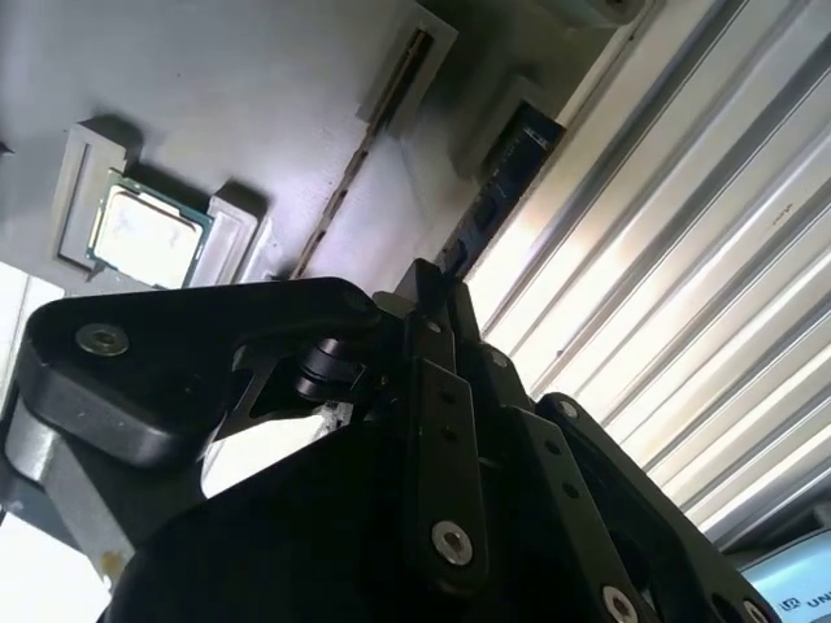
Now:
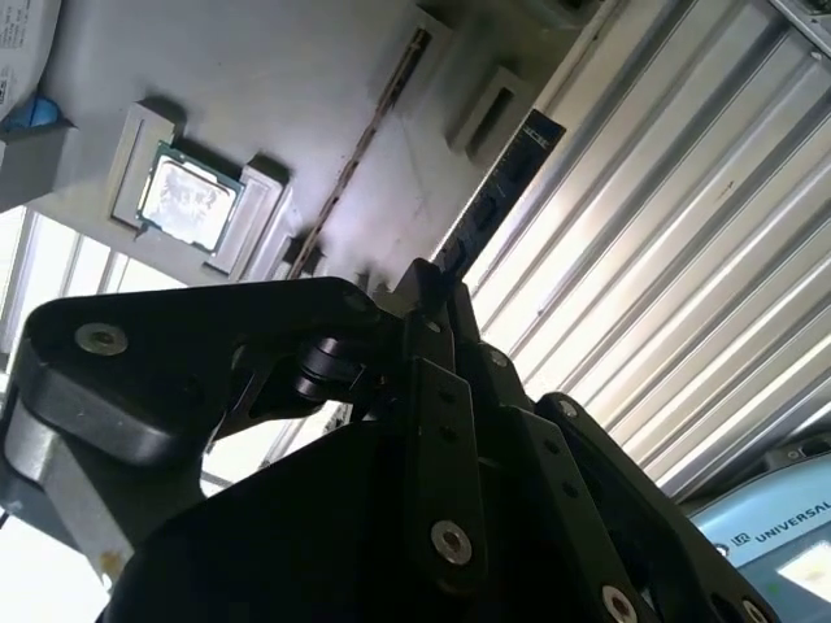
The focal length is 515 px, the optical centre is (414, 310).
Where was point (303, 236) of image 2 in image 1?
[285, 274]
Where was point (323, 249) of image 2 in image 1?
hidden
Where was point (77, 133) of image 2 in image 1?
[13, 158]
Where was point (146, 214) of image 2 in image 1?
[98, 253]
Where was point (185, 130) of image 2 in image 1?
[140, 155]
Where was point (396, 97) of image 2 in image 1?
[391, 114]
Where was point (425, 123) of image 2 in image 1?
[426, 144]
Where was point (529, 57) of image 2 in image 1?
[550, 61]
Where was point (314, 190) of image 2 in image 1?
[297, 222]
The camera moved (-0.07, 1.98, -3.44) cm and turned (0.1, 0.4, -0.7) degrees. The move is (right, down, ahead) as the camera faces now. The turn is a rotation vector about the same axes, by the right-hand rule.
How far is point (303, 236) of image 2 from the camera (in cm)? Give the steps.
Match in image 1: (285, 274)
Lens distortion: small
With the camera's turn undone = (285, 274) rotated by (-0.1, -0.4, 0.7) degrees = (282, 273)
Parallax in y = 273 - 236 = 37 px
Pixels from centre = 273 - 310 = -37 px
Depth = (focal length * move down - pixels from centre * move ahead) / parallax = (515 * 1.98 - (-37) * (-3.44)) / 37 = (1019.7 - 127.28) / 37 = 892.42 / 37 = 24.1 cm
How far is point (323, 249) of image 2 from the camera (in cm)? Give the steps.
Match in image 1: hidden, so can't triangulate
Depth: about 23.7 cm
